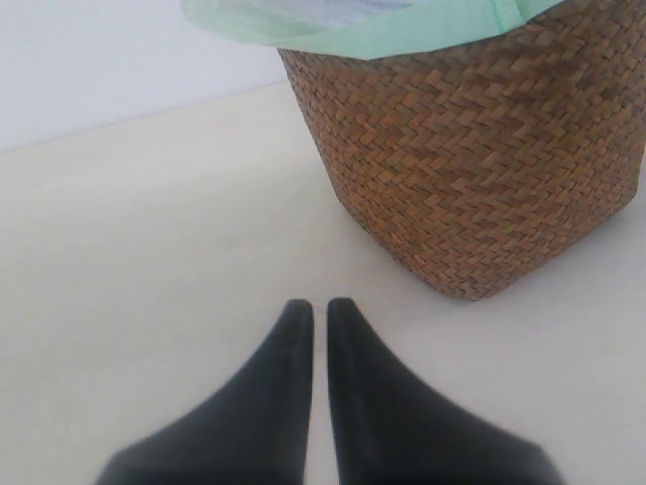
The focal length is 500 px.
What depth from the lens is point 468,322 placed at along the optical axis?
0.310m

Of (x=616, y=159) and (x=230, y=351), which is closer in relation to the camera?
(x=616, y=159)

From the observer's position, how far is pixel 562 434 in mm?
245

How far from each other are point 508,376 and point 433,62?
17.3 cm

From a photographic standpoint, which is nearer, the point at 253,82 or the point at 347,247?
the point at 347,247

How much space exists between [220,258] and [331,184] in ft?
0.362

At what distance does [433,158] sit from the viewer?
10.04 inches

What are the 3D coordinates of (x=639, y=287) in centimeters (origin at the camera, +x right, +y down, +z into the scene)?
(19.1, 4.0, 30.2)

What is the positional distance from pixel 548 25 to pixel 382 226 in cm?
16.3

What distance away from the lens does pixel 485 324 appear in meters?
0.306

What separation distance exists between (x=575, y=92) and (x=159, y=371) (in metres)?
0.293

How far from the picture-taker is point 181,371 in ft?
1.076

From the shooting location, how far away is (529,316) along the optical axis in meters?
0.303

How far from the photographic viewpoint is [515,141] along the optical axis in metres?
0.241

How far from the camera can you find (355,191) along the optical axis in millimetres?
334

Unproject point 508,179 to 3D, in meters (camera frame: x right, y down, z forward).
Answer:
(0.096, -0.021, 0.256)

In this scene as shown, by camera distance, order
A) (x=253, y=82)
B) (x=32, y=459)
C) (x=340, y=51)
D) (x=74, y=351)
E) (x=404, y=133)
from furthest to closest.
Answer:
(x=253, y=82), (x=74, y=351), (x=32, y=459), (x=404, y=133), (x=340, y=51)

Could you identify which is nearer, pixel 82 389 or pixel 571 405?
pixel 571 405

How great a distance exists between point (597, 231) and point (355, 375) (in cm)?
32.0

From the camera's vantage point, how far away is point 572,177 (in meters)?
0.272

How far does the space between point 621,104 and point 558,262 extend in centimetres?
11.4

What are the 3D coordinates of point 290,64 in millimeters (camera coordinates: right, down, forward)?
(-19, -93, 298)

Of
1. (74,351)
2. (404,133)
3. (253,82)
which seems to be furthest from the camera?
(253,82)
